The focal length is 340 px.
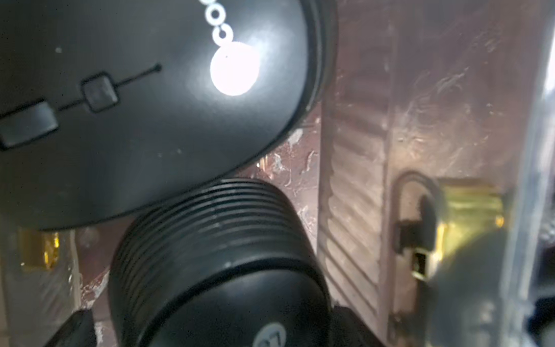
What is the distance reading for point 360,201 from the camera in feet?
0.64

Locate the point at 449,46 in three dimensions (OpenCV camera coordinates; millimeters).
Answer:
(81, -58, 179)

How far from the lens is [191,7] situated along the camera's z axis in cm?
6.7

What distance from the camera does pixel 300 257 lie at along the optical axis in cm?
9.1

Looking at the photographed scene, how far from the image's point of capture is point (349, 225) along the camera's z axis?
0.20 metres

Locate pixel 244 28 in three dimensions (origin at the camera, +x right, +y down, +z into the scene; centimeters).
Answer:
(-0.7, -2.9, 7.1)

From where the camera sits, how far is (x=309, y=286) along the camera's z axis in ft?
0.30

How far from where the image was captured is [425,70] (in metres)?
0.18

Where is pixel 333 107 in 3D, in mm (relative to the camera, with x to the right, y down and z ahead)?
(27, -32, 180)

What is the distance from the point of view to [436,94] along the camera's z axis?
7.29 inches

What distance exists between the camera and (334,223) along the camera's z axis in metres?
0.20

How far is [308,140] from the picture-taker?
0.599ft

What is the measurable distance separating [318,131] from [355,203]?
0.137ft
